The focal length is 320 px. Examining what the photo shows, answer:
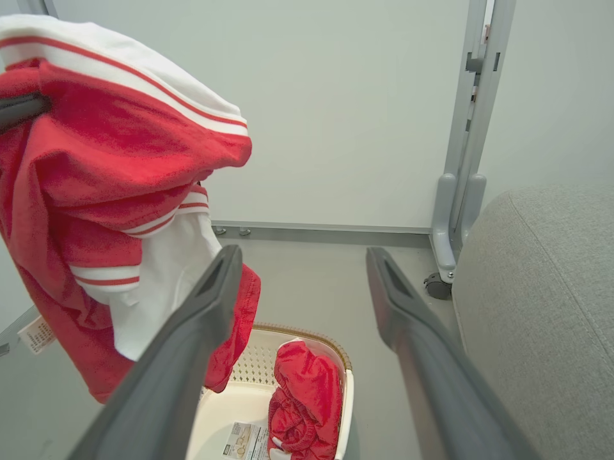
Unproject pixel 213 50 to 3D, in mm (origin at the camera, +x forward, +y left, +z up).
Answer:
(712, 218, 419)

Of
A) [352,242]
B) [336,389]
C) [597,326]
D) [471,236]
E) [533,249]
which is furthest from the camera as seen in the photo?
[352,242]

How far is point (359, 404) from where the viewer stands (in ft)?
1.775

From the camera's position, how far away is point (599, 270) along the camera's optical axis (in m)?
0.306

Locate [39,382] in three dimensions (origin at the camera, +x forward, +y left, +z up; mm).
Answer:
(616, 564, -323)

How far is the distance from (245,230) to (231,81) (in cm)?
45.9

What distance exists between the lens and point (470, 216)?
800 mm

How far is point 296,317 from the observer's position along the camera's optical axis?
0.718m

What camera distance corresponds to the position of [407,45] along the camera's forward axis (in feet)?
2.135

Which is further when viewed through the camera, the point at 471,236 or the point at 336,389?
the point at 471,236

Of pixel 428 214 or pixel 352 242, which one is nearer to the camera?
pixel 428 214

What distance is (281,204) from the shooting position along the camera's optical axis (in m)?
0.900

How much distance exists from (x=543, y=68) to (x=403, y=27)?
0.291 m

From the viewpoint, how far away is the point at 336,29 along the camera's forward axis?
2.149 ft

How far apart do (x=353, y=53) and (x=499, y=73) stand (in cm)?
30.1

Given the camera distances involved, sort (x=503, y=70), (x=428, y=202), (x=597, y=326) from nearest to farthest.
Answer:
(x=597, y=326) → (x=503, y=70) → (x=428, y=202)

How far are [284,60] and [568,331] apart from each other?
2.273ft

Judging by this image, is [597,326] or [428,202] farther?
[428,202]

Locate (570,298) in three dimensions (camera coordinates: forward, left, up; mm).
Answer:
(303, -250, -65)

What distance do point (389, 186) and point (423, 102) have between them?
0.210 meters

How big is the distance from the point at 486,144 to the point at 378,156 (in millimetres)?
238

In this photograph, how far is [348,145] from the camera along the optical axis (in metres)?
0.779

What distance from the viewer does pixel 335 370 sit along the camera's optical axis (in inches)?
17.90
